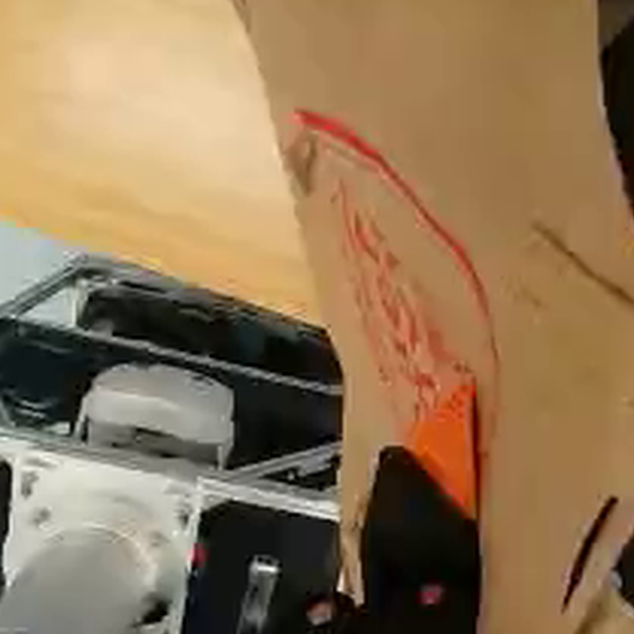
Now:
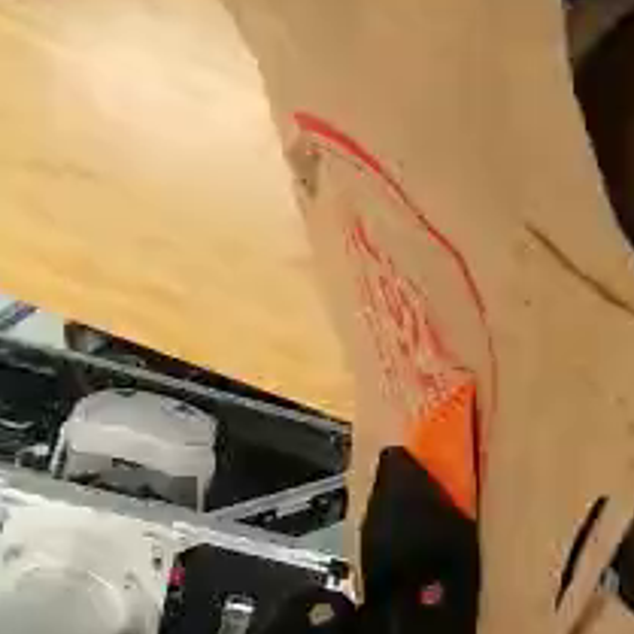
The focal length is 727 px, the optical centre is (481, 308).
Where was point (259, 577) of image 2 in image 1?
[283, 537]
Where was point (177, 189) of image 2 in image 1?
[201, 116]
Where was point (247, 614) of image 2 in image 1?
[272, 575]
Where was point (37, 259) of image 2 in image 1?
[68, 192]
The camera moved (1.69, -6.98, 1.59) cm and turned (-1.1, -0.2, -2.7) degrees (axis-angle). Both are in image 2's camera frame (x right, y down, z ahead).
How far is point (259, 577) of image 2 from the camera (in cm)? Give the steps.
In image 1: (283, 537)
Lens distortion: small
Without the rotation = (283, 537) rotated by (1.1, 0.2, 2.7) degrees = (277, 512)
Shift in y = 512 − 577 = -65 px
Pixels from centre = 512 − 308 = 204 px
Depth = (focal length × move down − pixels from centre × move ahead) ÷ shift = (727 × (-6.98) − 204 × 1.59) ÷ (-65) = (-5074.46 − 324.36) ÷ (-65) = -5398.82 ÷ (-65) = 83.1 cm
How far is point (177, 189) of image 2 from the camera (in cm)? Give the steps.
In image 1: (201, 116)
Lens distortion: small
Without the rotation = (201, 116) rotated by (1.1, 0.2, 2.7) degrees = (212, 88)
Shift in y = 88 − 189 = -101 px
Pixels from centre = 88 − 308 = -220 px
Depth = (focal length × move down − pixels from centre × move ahead) ÷ shift = (727 × (-6.98) − (-220) × 1.59) ÷ (-101) = (-5074.46 − (-349.8)) ÷ (-101) = -4724.66 ÷ (-101) = 46.8 cm
